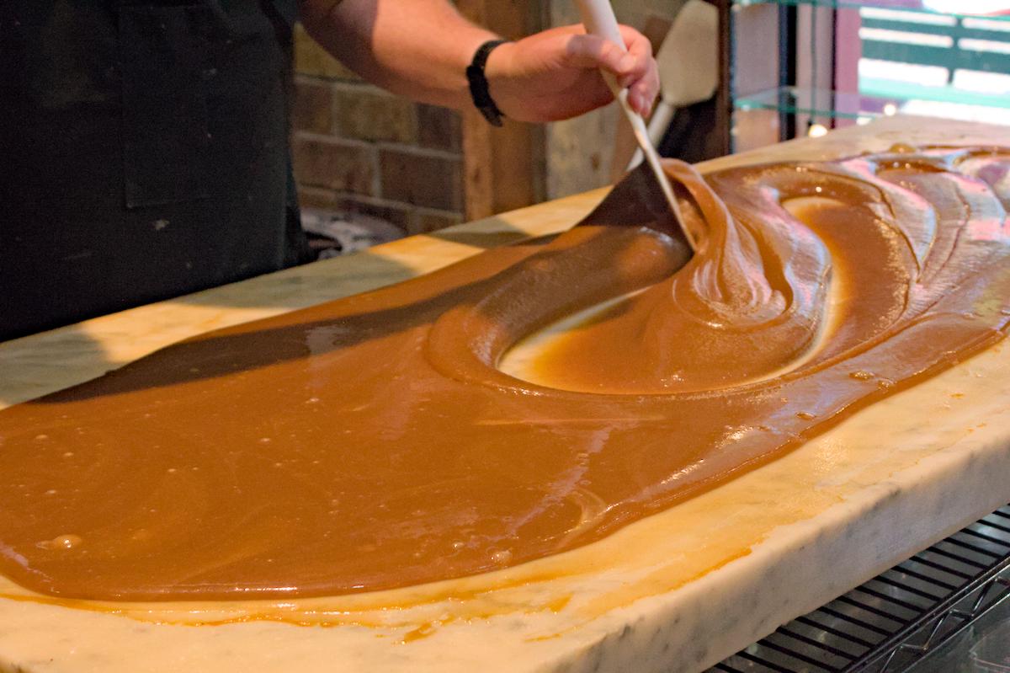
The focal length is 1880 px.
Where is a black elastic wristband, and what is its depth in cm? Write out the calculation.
Location: (483, 82)
Endpoints: (481, 45), (491, 123)
Span in pixels = √((491 − 481)² + (123 − 45)²) = 79 px
Actual span ≈ 6.5 cm
Distance = focal length × actual span ÷ span in pixels = 1880 × 6.5 ÷ 79 = 154.7 cm
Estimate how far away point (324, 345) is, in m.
1.314
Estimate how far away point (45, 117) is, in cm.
139.2
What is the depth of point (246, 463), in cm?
114.8
